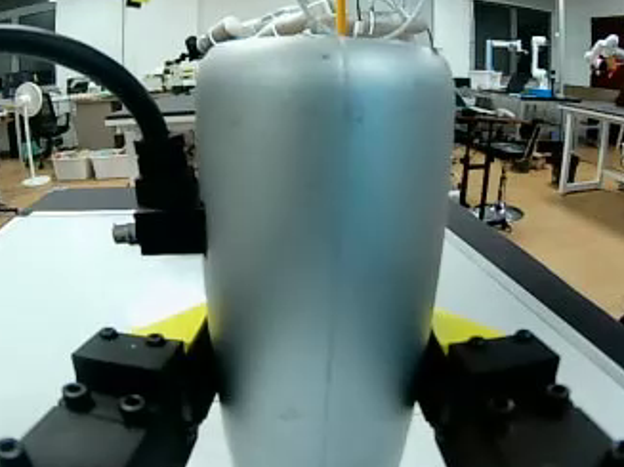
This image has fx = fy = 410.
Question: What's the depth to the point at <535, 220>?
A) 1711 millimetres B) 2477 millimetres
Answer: B) 2477 millimetres

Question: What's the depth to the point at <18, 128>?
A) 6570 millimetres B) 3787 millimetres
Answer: B) 3787 millimetres

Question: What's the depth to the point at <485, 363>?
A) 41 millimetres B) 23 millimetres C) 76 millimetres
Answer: C) 76 millimetres

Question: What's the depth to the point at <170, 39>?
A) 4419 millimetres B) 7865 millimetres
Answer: A) 4419 millimetres

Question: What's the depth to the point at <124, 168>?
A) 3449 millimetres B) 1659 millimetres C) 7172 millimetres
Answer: A) 3449 millimetres

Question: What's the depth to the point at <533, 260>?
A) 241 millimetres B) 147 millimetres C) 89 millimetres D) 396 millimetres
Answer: D) 396 millimetres

